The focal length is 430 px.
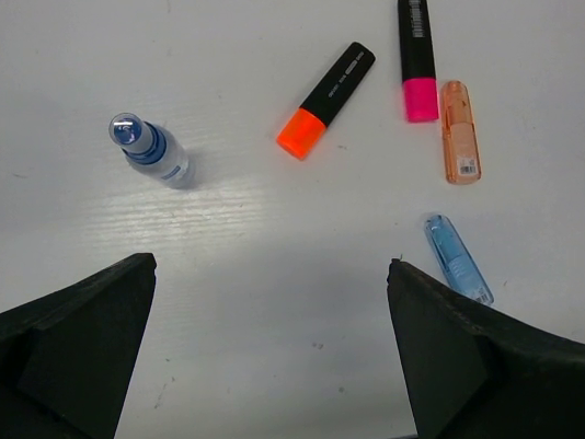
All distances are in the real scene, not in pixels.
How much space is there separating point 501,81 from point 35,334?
0.389 meters

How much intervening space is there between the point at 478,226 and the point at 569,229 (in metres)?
0.081

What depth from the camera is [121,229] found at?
331mm

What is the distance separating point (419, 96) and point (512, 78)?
9.2 centimetres

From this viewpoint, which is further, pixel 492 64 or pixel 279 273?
pixel 492 64

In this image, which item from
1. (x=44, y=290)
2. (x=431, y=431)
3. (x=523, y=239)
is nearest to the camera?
(x=431, y=431)

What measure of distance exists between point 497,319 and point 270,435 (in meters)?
0.292

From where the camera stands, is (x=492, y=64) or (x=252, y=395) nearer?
(x=252, y=395)

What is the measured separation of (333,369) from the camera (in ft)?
1.121

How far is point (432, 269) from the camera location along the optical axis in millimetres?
352

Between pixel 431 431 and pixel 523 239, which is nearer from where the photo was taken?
pixel 431 431

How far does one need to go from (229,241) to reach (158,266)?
0.191 ft

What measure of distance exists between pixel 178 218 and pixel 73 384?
0.812 feet

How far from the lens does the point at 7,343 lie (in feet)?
0.238

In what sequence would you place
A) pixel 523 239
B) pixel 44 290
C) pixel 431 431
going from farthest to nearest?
pixel 523 239 → pixel 44 290 → pixel 431 431

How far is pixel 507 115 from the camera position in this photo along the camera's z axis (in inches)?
14.32

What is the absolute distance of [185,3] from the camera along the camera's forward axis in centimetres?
34.3

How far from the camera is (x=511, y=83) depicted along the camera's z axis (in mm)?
365

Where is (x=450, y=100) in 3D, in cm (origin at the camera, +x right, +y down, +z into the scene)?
(12.9, -9.7, 35.1)

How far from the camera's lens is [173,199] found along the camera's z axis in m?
0.336

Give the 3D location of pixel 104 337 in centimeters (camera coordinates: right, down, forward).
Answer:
(-4.8, 3.0, 11.0)

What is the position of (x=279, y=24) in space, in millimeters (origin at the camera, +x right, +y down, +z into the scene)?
(-10, -159, 349)

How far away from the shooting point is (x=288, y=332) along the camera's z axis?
0.340 meters
